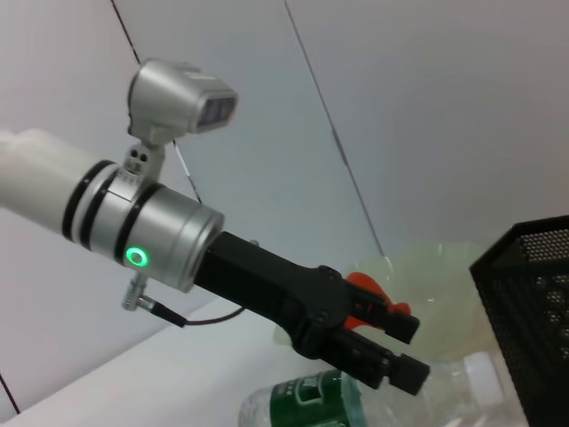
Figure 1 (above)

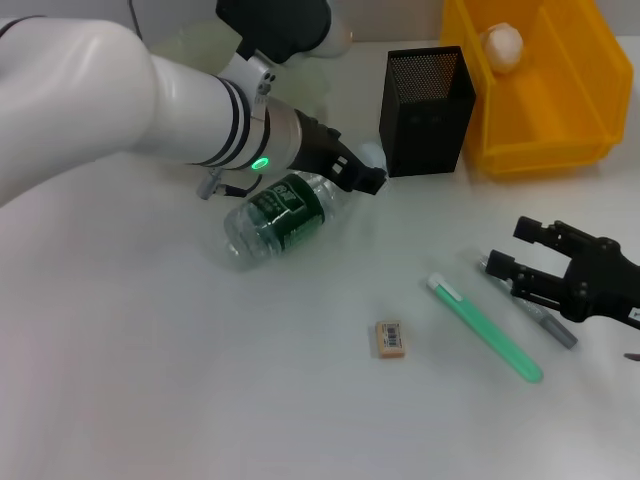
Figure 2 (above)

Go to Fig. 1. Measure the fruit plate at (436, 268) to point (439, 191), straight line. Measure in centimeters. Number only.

8.5

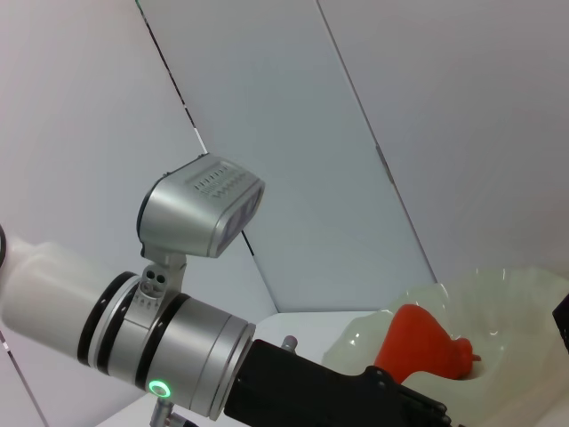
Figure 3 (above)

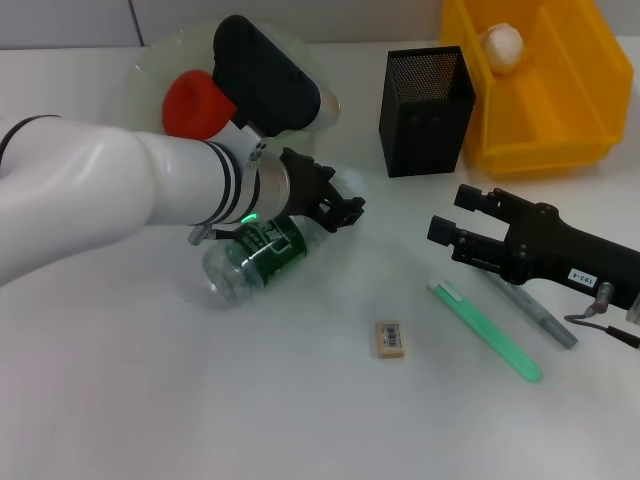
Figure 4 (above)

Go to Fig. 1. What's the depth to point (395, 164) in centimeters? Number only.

62.0

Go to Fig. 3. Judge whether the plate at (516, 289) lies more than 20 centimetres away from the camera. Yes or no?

yes

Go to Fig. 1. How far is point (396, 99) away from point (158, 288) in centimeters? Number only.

55.7

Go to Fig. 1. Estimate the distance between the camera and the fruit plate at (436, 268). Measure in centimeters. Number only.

56.7

